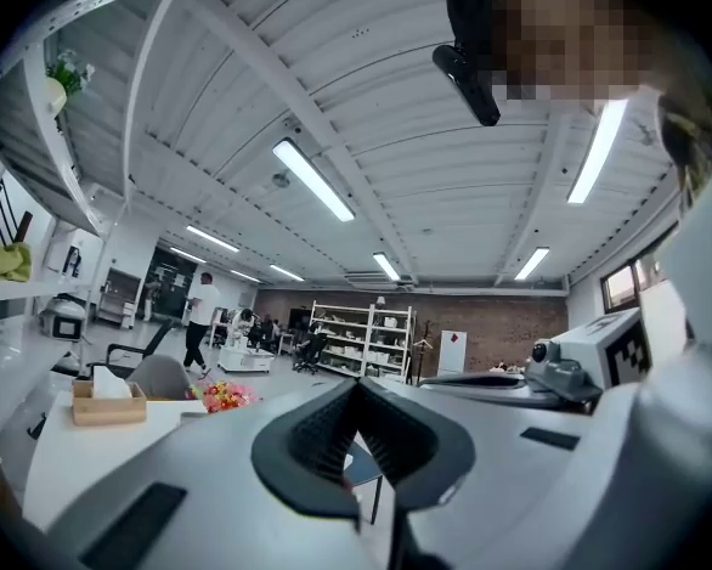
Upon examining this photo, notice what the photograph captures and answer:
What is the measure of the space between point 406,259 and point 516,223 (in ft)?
7.193

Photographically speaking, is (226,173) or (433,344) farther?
(433,344)

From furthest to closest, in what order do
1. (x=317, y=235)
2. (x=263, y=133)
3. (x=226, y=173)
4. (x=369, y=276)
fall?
1. (x=369, y=276)
2. (x=317, y=235)
3. (x=226, y=173)
4. (x=263, y=133)

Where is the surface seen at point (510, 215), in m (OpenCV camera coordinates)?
(2.184, -0.984, 2.080)

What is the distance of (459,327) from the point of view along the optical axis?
434.1cm

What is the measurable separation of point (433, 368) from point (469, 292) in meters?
2.172

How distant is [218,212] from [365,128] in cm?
334.5

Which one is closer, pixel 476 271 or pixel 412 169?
pixel 412 169

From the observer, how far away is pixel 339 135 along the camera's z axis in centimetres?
157.0

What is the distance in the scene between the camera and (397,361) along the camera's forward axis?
4.416m

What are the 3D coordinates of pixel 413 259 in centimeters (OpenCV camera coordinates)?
(128.4, -57.1, 398.5)

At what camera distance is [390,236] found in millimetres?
3055

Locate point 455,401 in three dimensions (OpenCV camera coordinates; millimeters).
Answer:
(49, 57, 75)

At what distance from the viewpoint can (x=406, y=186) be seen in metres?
2.116

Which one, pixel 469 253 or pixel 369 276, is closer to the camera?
pixel 469 253

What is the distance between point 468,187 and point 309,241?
3.174 m

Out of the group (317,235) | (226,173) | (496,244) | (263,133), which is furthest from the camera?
(317,235)

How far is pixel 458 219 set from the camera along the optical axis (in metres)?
2.462

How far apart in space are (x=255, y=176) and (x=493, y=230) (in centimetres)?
365.5

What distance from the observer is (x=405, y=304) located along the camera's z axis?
508.4 cm

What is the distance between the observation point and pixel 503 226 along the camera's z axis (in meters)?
2.318

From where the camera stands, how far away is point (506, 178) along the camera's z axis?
157.6 centimetres

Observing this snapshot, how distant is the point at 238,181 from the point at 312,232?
1.670 meters
